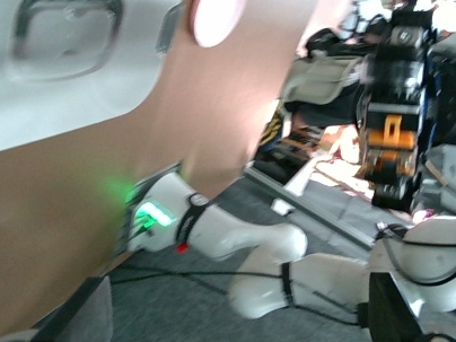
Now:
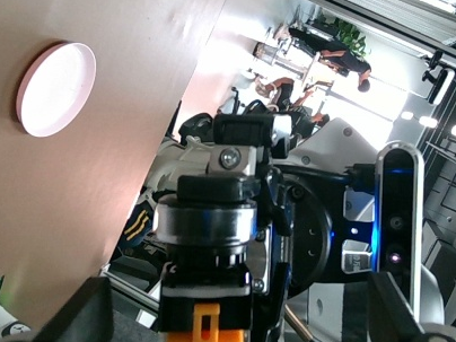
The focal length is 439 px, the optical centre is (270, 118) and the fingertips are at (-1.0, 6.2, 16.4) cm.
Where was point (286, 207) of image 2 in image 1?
[436, 77]
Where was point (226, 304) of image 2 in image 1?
[405, 117]
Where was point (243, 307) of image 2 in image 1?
[414, 121]
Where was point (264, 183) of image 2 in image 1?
[425, 55]
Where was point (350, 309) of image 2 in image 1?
out of view
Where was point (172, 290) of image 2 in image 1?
[374, 106]
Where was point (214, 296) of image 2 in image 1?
[398, 112]
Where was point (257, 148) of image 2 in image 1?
[423, 30]
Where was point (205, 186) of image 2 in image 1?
[394, 49]
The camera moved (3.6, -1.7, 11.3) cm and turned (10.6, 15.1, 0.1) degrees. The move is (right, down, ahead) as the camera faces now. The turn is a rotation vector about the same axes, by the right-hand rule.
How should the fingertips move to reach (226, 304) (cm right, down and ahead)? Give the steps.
In image 1: (405, 117)
Lens distortion: small
Corrected for the turn = (405, 117) rotated by (-10.6, -15.1, -0.1) degrees = (286, 198)
Disparity in y = 198 - 304 = -106 px
Pixels from centre = 198 - 118 = 80 px
Depth = (focal length · move down - pixels from centre · move ahead) / disparity = (439 · (-1.7) - 80 · 11.3) / (-106) = (-746.3 - 904) / (-106) = -1650.3 / (-106) = 15.6 cm
Right of the camera = (x - centre x) · depth / focal length = (226 - 270) · 15.6 / 439 = -1.6 cm
Down from the camera = (y - centre y) · depth / focal length = (304 - 118) · 15.6 / 439 = 6.6 cm
From the fingertips = (right, down, depth) - fingertips = (-1.6, 6.6, 15.6) - (-1.0, 6.2, 16.4) = (-0.6, 0.4, -0.8) cm
Is that point where the fingertips would close? yes
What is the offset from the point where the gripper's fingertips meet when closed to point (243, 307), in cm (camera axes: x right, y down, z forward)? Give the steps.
In image 1: (414, 121)
Lens distortion: small
Corrected for the turn = (414, 121) rotated by (-10.6, -15.1, -0.1) degrees = (295, 201)
Disparity in y = 201 - 307 = -106 px
Pixels from centre = 201 - 118 = 83 px
Depth = (focal length · move down - pixels from centre · move ahead) / disparity = (439 · (-1.7) - 83 · 11.3) / (-106) = (-746.3 - 937.9) / (-106) = -1684.2 / (-106) = 15.9 cm
Right of the camera = (x - centre x) · depth / focal length = (243 - 270) · 15.9 / 439 = -1.0 cm
Down from the camera = (y - centre y) · depth / focal length = (307 - 118) · 15.9 / 439 = 6.8 cm
From the fingertips = (right, down, depth) - fingertips = (-1.0, 6.8, 15.9) - (-1.0, 6.2, 16.4) = (0.0, 0.6, -0.5) cm
Is that point where the fingertips would close? yes
